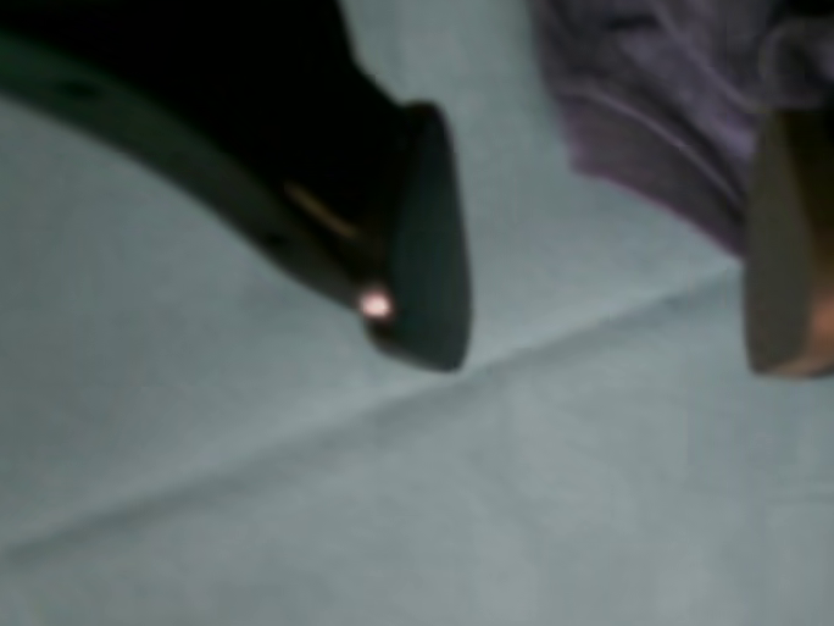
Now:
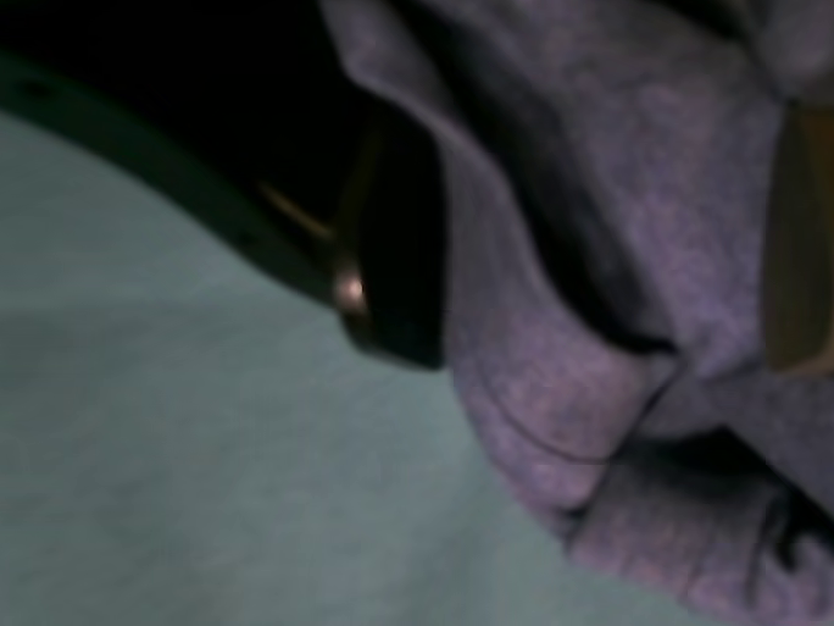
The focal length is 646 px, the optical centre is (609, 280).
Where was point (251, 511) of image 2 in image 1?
[711, 379]
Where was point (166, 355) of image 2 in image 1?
[668, 318]
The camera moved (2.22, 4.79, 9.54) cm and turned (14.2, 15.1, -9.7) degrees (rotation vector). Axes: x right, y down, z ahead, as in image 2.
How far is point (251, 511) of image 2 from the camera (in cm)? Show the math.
In image 1: (711, 379)
Lens distortion: small
Corrected for the turn = (711, 379) rotated by (-14.2, -15.1, 9.7) degrees = (507, 555)
Shift in x = 507 - 251 = 256 px
Pixels from centre = 507 - 609 = -102 px
Depth = (focal length * move right - pixels from centre * move ahead) / shift = (646 * 2.22 - (-102) * 9.54) / 256 = (1434.12 - (-973.08)) / 256 = 2407.2 / 256 = 9.4 cm
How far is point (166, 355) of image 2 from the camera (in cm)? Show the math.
In image 1: (668, 318)
Lens distortion: too large to triangulate
Depth: about 9.2 cm
